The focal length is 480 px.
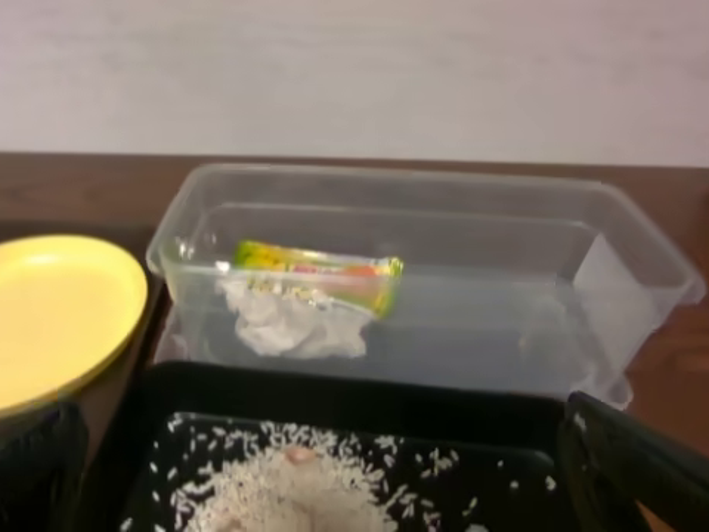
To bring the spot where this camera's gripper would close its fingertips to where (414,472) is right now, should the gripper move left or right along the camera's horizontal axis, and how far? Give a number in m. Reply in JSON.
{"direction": "right", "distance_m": 0.043}

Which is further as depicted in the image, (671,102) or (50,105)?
(671,102)

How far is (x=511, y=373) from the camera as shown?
32.1 centimetres

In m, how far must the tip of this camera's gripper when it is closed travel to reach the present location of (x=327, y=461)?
0.202

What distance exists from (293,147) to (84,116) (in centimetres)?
25.7

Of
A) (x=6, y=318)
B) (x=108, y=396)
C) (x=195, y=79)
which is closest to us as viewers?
(x=108, y=396)

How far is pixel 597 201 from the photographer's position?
1.198ft

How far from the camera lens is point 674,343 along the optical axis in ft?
1.292

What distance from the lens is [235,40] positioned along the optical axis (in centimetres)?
52.0

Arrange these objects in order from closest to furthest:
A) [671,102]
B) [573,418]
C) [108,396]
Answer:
[573,418] < [108,396] < [671,102]

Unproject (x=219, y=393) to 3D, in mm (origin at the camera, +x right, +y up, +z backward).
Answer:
(-83, -78, -286)

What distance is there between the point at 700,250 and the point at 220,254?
0.470 meters

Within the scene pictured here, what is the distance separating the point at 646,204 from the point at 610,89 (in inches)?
5.60

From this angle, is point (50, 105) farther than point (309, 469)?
Yes

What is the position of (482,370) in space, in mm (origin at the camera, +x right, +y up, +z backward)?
(82, -68, -320)

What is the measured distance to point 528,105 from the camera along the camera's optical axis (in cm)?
59.2

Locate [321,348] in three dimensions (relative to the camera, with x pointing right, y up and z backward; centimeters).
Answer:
(-2.2, -5.3, -30.8)

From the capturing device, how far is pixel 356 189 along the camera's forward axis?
0.368 m

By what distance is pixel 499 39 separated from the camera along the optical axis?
54.3 centimetres

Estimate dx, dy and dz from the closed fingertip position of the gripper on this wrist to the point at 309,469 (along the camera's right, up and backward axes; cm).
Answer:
(-1.8, -8.2, -18.0)

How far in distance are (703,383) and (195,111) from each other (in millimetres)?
556

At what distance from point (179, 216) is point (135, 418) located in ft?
0.412

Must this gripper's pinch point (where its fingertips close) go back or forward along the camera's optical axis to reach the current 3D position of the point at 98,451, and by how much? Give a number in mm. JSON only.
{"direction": "forward", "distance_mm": 140}

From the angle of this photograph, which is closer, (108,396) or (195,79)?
(108,396)

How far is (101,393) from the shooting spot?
0.296 metres

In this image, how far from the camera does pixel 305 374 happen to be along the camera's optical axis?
0.918 feet

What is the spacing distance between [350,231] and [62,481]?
0.315 m
